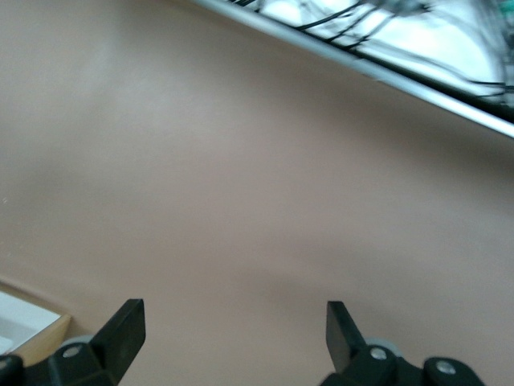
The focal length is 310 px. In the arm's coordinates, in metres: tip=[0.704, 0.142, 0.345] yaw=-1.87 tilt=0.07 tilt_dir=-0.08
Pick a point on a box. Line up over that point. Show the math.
Box: at (36, 337)
Spot straight below the gripper: (253, 221)
Error right in the picture ≈ -0.310 m
Error up in the picture ≈ -0.154 m
Picture right, in the arm's axes = (cos(yaw), sin(yaw)) = (cos(-1.87), sin(-1.87)) = (-0.295, -0.956)
Picture up, in the arm's axes = (-sin(yaw), cos(yaw)) = (0.956, -0.295)
Move = error right · picture right + error up · picture up = -0.310 · (-0.295, -0.956) + (-0.154) · (0.956, -0.295) = (-0.056, 0.342) m
Goal = tip + move = (0.704, 0.142) + (-0.056, 0.342) = (0.648, 0.484) m
Length of the move = √((-0.056)² + 0.342²) = 0.347 m
Lined up already (within 0.02 m)? 0.347 ≥ 0.02, so no
